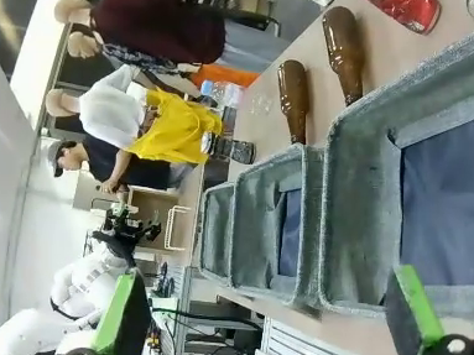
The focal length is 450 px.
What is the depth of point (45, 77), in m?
4.776
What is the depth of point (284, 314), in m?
0.785
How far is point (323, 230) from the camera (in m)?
0.498
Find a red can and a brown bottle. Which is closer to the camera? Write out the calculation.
Red can: at (411, 5), depth ≈ 48.8 cm
Brown bottle: at (340, 25), depth ≈ 66.9 cm
Compare the depths: 48.8 < 66.9
Closer: red can
